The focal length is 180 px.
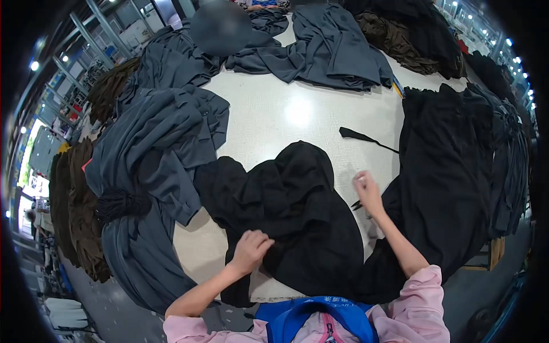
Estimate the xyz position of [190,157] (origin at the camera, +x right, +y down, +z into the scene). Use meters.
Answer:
(-0.283, -0.073, 0.547)

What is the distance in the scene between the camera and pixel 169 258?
17.65 inches

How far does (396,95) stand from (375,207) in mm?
624

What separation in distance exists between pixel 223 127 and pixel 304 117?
0.312 metres

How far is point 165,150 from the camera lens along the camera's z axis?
501 mm

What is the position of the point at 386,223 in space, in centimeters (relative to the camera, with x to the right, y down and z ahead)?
(24.4, 9.5, 31.9)

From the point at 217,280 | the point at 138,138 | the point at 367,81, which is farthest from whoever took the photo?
the point at 367,81

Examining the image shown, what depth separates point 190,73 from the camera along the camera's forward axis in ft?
2.440

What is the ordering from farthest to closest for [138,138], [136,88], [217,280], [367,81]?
[136,88]
[367,81]
[138,138]
[217,280]

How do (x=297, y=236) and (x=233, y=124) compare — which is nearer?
(x=297, y=236)

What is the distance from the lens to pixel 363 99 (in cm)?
62.2

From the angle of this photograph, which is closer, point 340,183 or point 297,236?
point 297,236

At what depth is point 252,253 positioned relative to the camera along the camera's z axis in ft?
1.213

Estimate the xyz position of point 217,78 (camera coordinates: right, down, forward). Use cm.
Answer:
(-29.1, -51.6, 76.3)

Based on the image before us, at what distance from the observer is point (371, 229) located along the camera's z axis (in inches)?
18.20

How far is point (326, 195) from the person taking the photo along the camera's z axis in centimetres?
47.1

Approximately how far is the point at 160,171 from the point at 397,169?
79.8cm

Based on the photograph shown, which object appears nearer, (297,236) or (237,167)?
(297,236)

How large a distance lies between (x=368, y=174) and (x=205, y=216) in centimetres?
49.2

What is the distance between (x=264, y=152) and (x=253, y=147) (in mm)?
45

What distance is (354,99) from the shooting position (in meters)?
0.626

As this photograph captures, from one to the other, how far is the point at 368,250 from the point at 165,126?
718 millimetres

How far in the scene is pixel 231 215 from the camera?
18.69 inches
